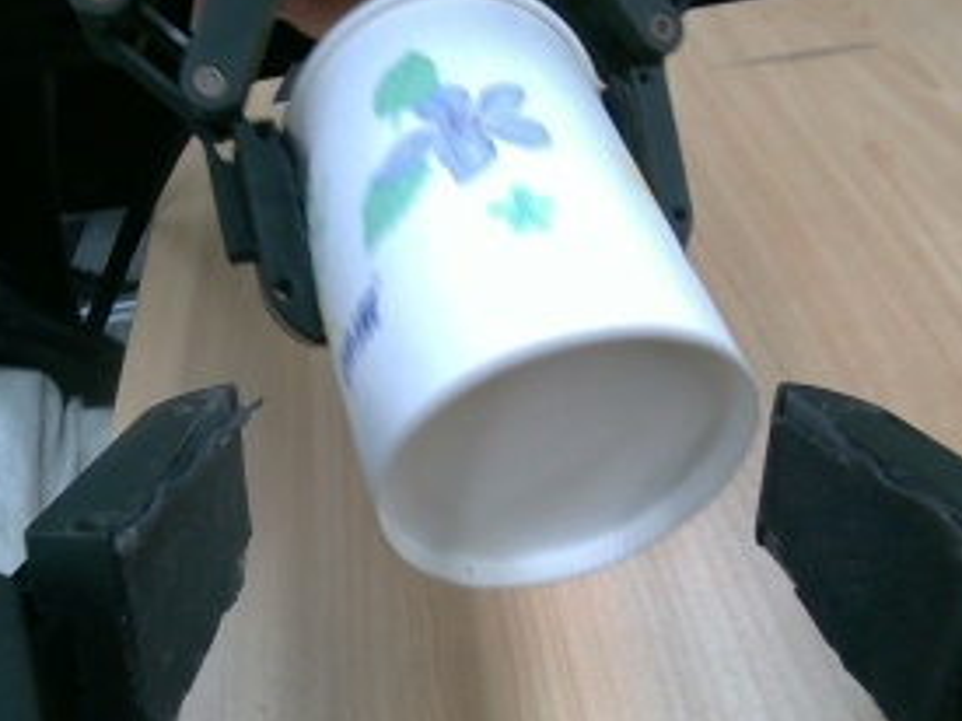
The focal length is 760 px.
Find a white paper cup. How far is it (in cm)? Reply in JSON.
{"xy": [550, 393], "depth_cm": 9.8}
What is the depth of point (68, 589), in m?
0.065
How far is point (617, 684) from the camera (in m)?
0.213
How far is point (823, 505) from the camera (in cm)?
8.3
